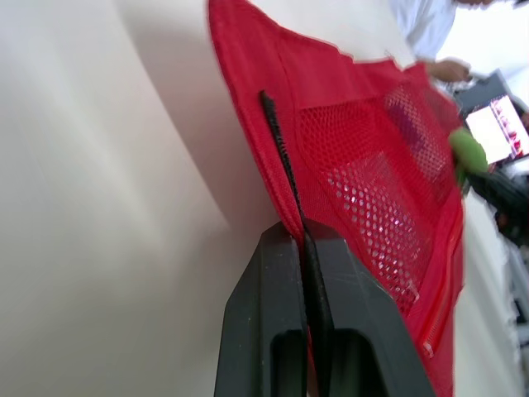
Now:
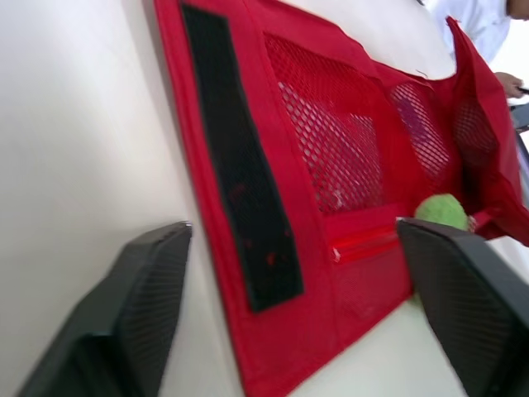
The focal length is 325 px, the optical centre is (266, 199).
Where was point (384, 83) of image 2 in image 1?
[378, 100]
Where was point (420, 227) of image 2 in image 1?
on the gripper
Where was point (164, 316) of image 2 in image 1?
on the gripper
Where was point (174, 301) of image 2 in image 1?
on the gripper
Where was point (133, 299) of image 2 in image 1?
on the gripper
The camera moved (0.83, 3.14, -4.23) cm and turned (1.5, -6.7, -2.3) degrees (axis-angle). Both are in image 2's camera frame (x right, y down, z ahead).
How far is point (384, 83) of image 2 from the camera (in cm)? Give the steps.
In image 1: (378, 100)
Lens distortion: small
With the camera's turn undone = (378, 100) rotated by (-1.5, 6.7, 2.3) degrees = (425, 110)
Parallax in x = 425 - 384 = 41 px
Pixels from centre = 425 - 266 = 159 px
Depth = (focal length * move right - pixels from centre * move ahead) / parallax = (325 * 0.83 - 159 * (-4.23)) / 41 = (269.75 - (-672.57)) / 41 = 942.32 / 41 = 23.0 cm
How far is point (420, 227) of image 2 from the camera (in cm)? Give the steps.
In image 1: it moves with the camera, so can't triangulate
Estimated depth ≈ 9.0 cm
